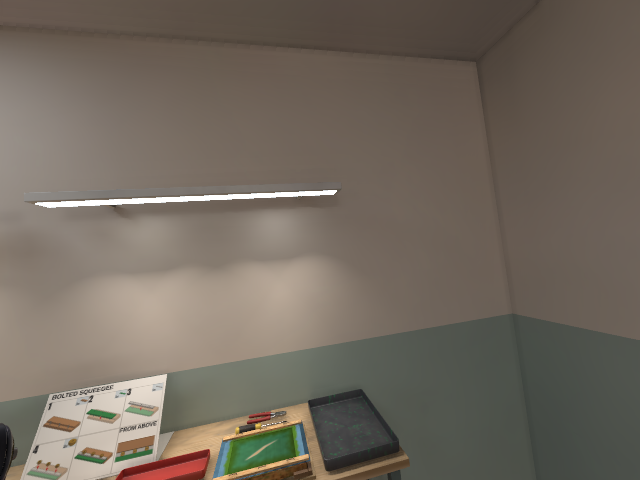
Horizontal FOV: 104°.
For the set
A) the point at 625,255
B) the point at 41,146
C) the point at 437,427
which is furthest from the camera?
the point at 437,427

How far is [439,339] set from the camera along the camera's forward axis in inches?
55.56

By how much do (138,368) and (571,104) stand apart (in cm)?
227.7

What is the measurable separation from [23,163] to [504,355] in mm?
2599

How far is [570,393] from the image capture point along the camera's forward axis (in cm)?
125.3

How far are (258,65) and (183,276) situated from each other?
1.146 meters

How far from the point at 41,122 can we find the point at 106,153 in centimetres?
28.3

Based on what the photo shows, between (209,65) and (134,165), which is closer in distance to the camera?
(134,165)

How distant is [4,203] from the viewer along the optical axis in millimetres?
1062

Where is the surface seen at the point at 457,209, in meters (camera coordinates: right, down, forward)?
(0.820, -0.182, 1.506)

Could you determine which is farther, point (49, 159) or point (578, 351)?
point (578, 351)

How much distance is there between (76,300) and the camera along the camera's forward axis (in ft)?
3.557

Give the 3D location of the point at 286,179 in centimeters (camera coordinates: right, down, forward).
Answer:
(-17.4, -31.4, 131.3)

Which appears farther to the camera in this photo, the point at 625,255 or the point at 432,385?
the point at 432,385

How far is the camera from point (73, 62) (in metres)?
1.159

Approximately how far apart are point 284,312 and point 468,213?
1.218m

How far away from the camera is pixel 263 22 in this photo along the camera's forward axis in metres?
1.219

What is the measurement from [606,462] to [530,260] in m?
0.932

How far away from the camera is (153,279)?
115.0 centimetres

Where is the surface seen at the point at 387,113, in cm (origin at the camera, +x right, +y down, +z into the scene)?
(39.2, -73.4, 146.6)

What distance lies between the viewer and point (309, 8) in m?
1.173

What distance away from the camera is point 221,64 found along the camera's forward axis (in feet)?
4.249

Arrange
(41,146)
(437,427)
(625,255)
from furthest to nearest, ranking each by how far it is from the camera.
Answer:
(437,427) → (41,146) → (625,255)
